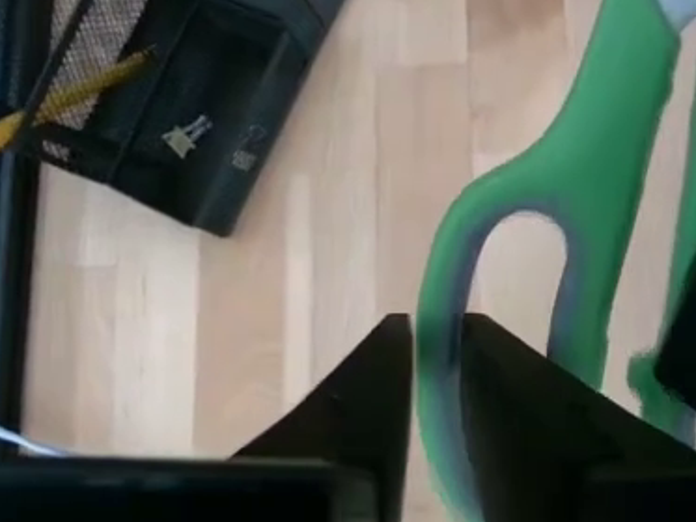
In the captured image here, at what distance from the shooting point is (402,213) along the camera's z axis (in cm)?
29.2

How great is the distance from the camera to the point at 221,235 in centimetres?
30.9

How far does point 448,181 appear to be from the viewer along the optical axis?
0.289 m

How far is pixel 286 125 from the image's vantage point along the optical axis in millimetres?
312

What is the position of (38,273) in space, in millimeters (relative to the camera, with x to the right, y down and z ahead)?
(-168, 6, 336)

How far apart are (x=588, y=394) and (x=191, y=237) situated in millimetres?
270

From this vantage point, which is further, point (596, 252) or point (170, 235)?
point (170, 235)

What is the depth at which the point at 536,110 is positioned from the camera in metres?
0.282

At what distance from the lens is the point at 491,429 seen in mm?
82

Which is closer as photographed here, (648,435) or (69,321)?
(648,435)

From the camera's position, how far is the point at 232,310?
0.308 metres

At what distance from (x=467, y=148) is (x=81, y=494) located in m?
0.271

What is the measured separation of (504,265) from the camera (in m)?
0.279

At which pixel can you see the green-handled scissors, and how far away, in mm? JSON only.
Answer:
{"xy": [596, 138], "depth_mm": 84}

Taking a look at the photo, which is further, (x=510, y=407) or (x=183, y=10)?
(x=183, y=10)

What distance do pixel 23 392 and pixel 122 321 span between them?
67 mm

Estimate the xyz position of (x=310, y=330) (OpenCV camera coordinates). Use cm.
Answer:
(-1.8, 3.4, 29.7)

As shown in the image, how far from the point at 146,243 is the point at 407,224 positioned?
0.139 meters
